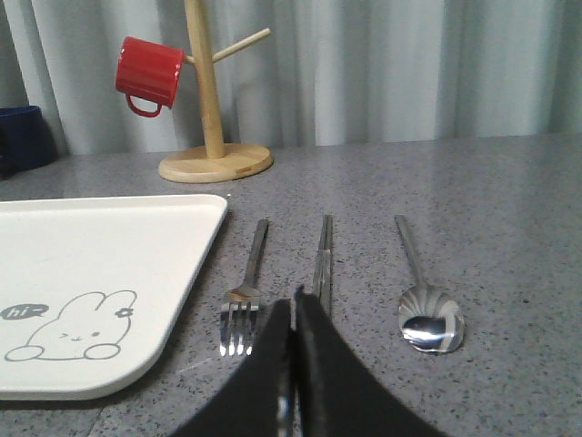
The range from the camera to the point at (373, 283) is 12.3 in.
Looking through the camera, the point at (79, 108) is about 26.8 in away.
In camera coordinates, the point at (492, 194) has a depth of 17.7 in.
